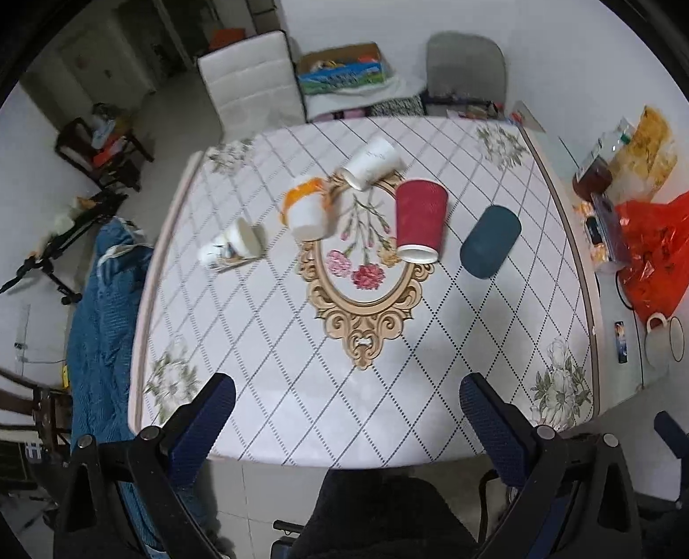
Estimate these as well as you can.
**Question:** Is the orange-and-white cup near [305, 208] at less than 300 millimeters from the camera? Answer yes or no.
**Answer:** No.

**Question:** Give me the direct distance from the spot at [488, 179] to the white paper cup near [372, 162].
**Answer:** approx 248 millimeters

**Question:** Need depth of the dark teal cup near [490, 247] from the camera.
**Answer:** Its depth is about 357 millimeters.

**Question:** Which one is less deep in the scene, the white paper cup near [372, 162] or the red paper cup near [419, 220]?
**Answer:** The red paper cup is in front.

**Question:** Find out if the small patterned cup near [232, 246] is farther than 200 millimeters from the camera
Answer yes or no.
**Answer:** Yes.

